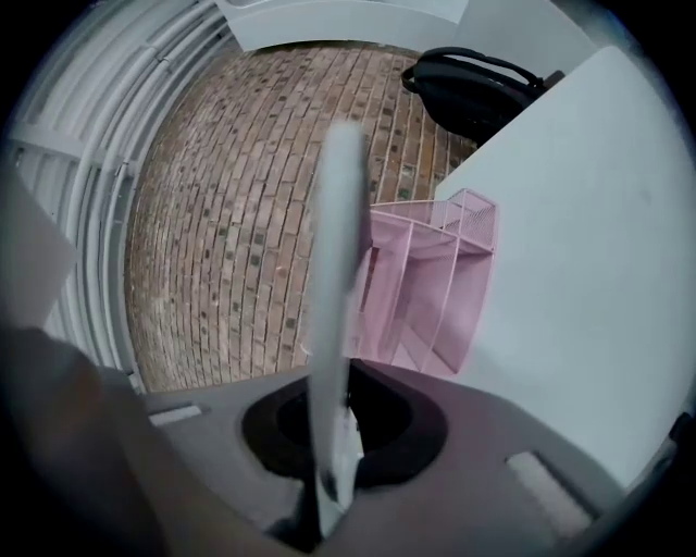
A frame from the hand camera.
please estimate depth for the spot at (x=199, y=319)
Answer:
about 58.3 centimetres
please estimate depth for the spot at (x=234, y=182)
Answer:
about 52.3 centimetres
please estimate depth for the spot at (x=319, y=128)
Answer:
about 49.7 centimetres
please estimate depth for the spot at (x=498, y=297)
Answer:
about 21.2 centimetres
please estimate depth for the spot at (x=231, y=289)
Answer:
about 56.6 centimetres
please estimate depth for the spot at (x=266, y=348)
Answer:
about 58.4 centimetres
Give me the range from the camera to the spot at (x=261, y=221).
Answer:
about 53.8 centimetres
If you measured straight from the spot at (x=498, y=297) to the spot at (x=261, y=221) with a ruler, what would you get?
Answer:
about 68.7 centimetres
